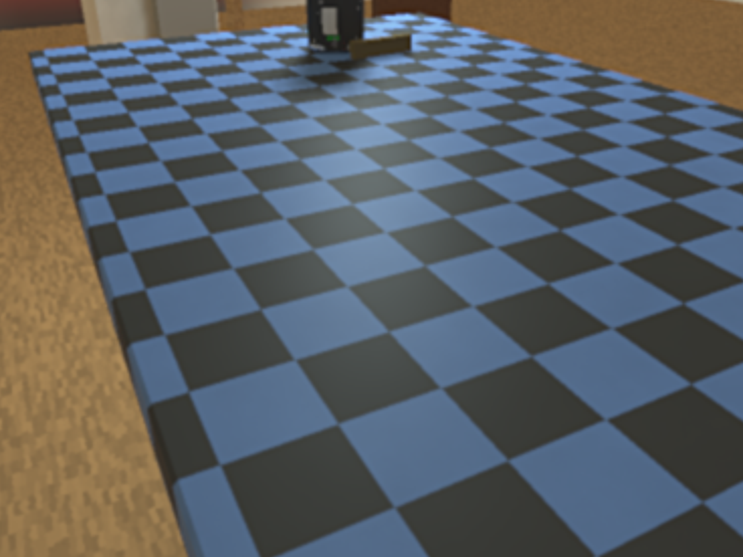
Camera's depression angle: 30°
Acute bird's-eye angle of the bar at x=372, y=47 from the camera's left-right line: 33°
